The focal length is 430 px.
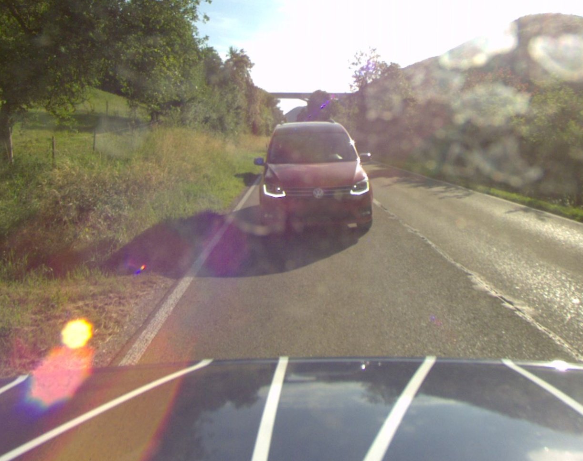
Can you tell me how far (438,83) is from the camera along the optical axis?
20882 mm

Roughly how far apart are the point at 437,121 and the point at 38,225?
58.7 feet

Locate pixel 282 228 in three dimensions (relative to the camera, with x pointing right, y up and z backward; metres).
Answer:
(-0.13, 0.06, -6.50)

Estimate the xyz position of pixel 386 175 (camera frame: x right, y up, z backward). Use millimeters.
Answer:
(3769, 2228, -17106)

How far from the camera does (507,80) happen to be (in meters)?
19.3

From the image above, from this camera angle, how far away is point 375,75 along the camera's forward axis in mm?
51579

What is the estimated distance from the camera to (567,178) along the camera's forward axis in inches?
514

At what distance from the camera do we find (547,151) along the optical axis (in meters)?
13.1

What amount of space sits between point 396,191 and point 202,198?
5.43 meters

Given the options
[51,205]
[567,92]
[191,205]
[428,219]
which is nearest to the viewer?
[51,205]

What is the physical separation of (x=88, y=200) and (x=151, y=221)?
105 centimetres

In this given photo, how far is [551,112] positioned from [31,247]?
15.7 m

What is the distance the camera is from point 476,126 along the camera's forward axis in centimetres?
1802

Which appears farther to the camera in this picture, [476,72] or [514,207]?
[476,72]

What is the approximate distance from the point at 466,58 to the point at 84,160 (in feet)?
61.0

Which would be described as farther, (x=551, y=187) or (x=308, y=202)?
(x=551, y=187)

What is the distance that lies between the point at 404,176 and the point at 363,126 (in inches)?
1331

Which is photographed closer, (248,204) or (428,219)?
(428,219)

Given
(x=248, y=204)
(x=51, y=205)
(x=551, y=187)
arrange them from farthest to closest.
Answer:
(x=551, y=187) → (x=248, y=204) → (x=51, y=205)

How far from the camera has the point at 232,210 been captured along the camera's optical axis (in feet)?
33.4

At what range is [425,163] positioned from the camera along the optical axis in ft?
92.0

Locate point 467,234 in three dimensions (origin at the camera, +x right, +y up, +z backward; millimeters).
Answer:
(2788, -29, -7113)

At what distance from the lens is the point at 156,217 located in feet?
26.3
